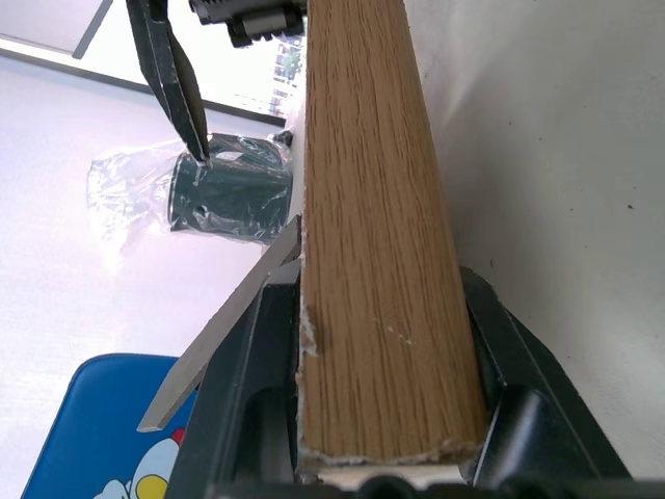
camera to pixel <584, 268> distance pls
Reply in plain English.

That's 10.2cm.

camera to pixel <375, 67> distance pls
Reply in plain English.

Depth: 10.5cm.

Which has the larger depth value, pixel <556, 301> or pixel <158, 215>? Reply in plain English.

Pixel <158, 215> is farther.

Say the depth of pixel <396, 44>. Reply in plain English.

The depth is 11.3cm.

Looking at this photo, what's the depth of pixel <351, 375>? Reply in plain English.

I'd say 6.0cm.

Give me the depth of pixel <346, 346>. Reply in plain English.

It's roughly 6.2cm from the lens.

